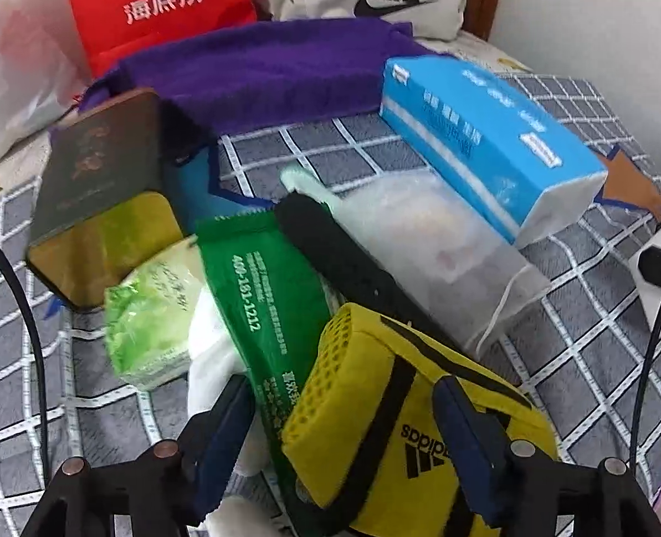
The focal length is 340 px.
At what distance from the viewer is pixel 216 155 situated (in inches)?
8.81

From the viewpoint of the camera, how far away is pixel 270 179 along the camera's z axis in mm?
211

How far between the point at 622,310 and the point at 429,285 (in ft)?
0.472

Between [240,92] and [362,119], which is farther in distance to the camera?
[362,119]

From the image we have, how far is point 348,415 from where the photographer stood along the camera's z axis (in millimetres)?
91

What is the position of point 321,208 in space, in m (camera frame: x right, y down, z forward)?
(-0.004, -0.026, 0.145)

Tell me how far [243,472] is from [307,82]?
24.3 centimetres

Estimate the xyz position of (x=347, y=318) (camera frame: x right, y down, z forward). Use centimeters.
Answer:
(0.5, 1.6, 10.6)

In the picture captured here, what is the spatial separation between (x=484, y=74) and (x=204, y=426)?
27.2 centimetres

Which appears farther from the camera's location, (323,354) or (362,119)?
(362,119)

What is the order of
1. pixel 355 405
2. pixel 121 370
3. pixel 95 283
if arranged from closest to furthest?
pixel 355 405 → pixel 121 370 → pixel 95 283

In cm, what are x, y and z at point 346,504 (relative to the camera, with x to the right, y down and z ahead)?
(0.4, 7.0, 8.4)

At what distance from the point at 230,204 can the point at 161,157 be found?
58 mm

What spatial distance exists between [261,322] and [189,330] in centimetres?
3.5

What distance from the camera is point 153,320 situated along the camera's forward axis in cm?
12.4

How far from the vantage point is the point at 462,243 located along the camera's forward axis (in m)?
0.180

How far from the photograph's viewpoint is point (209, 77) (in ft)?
0.990

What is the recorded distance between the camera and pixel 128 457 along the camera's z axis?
0.114 meters

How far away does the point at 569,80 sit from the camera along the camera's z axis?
345 mm

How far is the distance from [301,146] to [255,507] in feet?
0.719

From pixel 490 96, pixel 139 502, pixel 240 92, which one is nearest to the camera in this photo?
pixel 139 502

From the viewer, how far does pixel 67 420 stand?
11.3 centimetres

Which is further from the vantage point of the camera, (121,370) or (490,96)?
(490,96)
